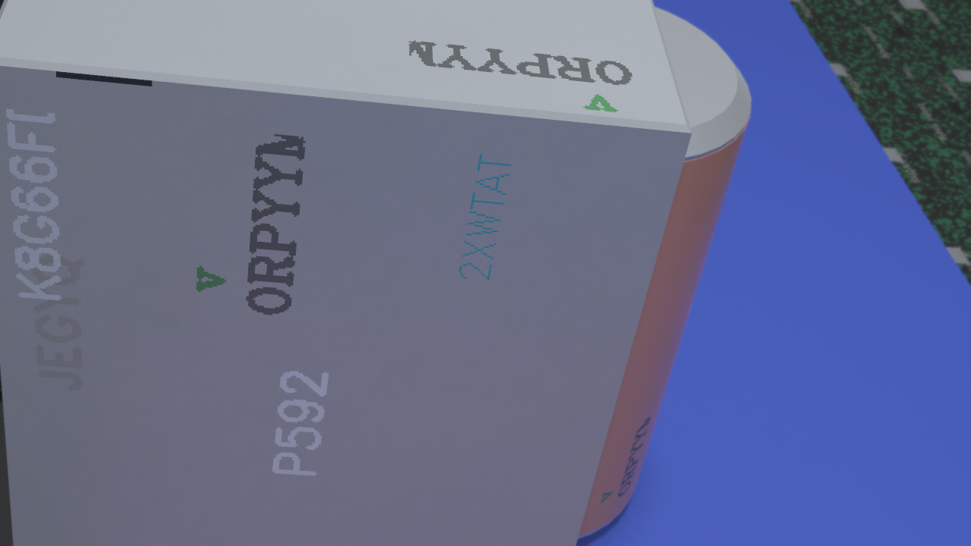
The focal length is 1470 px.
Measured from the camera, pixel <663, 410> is 41 centimeters away.
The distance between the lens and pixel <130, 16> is 20 centimeters.
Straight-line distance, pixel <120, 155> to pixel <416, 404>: 6 centimeters.
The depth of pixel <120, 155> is 20 centimeters.
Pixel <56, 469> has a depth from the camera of 23 centimeters.
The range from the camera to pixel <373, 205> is 21 centimeters.
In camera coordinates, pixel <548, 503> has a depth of 25 centimeters.
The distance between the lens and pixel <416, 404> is 23 centimeters.
